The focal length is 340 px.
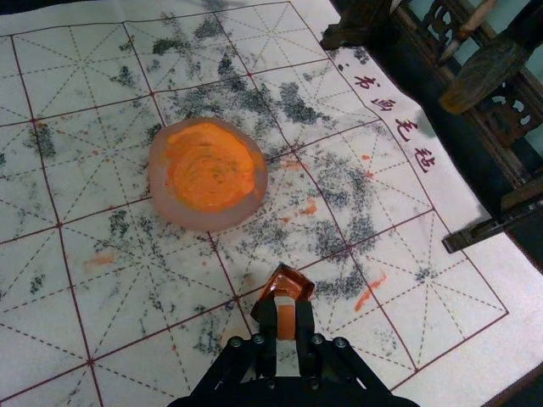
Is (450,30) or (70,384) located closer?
(70,384)

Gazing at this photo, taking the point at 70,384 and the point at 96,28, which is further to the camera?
the point at 96,28

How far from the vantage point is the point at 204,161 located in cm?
26.8

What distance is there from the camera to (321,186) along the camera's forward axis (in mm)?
285

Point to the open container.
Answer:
(291, 281)

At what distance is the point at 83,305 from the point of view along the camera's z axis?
21.9cm

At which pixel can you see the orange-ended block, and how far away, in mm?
[286,325], 149 mm

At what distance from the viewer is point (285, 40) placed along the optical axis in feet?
1.205

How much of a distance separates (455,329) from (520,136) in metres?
0.157

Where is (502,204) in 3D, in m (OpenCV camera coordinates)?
(0.190, 0.001, 0.269)

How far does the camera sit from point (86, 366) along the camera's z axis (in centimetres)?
20.5

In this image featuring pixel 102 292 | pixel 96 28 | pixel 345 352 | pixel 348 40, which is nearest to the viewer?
pixel 345 352

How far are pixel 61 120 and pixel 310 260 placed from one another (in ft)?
0.772

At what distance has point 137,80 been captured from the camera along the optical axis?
0.308 metres

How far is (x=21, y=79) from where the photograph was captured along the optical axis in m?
0.286

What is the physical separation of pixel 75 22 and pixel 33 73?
7.3cm

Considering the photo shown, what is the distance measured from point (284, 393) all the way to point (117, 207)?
20.4 centimetres

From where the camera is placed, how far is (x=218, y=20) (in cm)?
36.3

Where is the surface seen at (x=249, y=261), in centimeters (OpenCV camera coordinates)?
(-1.5, 4.3, 25.0)
